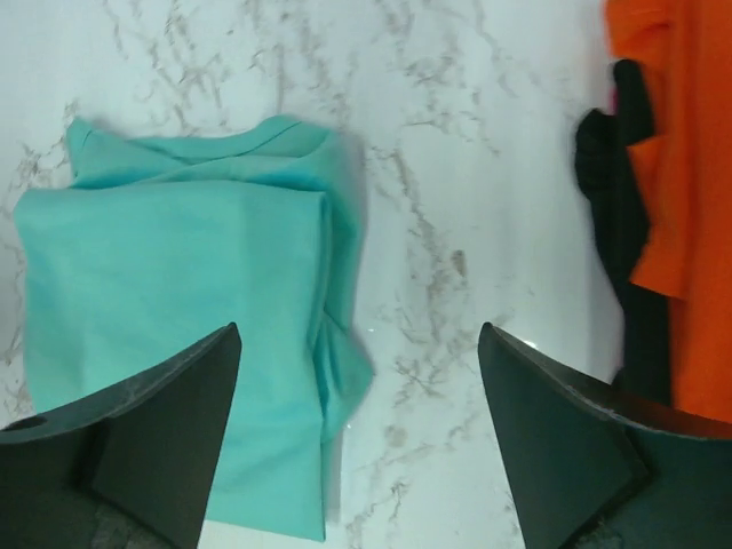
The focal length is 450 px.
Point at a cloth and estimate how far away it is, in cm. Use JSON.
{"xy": [178, 237], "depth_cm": 24.9}
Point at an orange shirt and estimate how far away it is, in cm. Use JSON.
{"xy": [682, 166], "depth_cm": 17.2}
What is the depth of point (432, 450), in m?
0.253
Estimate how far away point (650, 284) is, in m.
0.185
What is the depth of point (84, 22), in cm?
30.2
